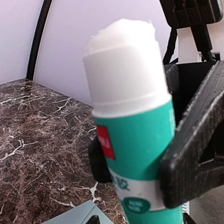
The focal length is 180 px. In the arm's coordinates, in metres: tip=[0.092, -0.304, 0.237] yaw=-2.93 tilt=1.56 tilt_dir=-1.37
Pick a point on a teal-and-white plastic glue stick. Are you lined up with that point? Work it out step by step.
Teal-and-white plastic glue stick: at (132, 141)
Where the gripper would land if lowered vertically: (140, 222)
Gap right in the picture: about -0.025 m
Gap up in the picture: about -0.020 m, ignoring height (the point only appears above the landing spot because of the viewpoint)
Picture right, in the arm's axes = (cos(yaw), sin(yaw)) = (cos(-2.93), sin(-2.93)) = (-0.978, -0.210)
Picture up, in the arm's axes = (-sin(yaw), cos(yaw)) = (0.210, -0.978)
Move = gap right * picture right + gap up * picture up = -0.025 * (-0.978, -0.210) + (-0.020) * (0.210, -0.978) = (0.020, 0.025) m
Goal = tip + move = (0.092, -0.304) + (0.020, 0.025) = (0.112, -0.279) m
Distance to move = sqrt(0.020^2 + 0.025^2) = 0.032 m
Lined up (within 0.02 m)? 0.032 >= 0.02, so no
